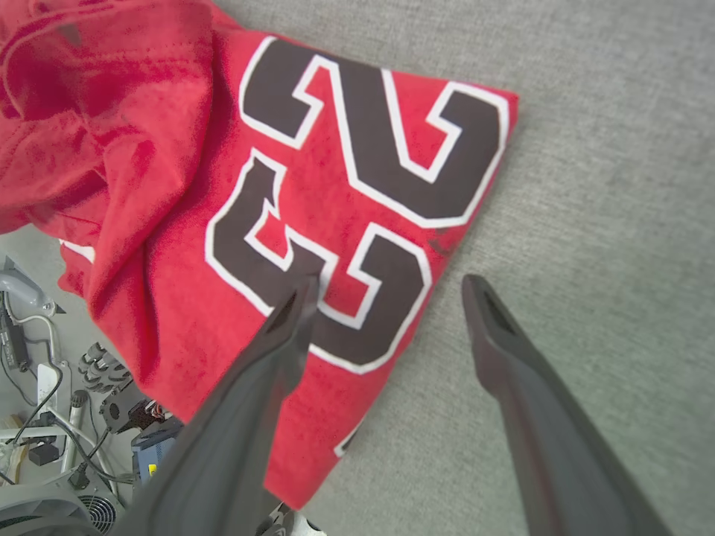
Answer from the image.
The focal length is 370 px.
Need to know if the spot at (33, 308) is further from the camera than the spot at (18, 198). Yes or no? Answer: yes
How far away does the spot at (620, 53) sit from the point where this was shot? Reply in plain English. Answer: Looking through the camera, the spot at (620, 53) is about 94 millimeters away.
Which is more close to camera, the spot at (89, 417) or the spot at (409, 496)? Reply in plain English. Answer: Of the spot at (89, 417) and the spot at (409, 496), the one in front from the camera's view is the spot at (409, 496).
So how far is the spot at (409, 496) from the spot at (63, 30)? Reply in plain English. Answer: Going straight from the spot at (409, 496) to the spot at (63, 30) covers 201 millimeters.
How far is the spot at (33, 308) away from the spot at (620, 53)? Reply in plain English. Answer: The distance from the spot at (33, 308) to the spot at (620, 53) is 1280 millimeters.
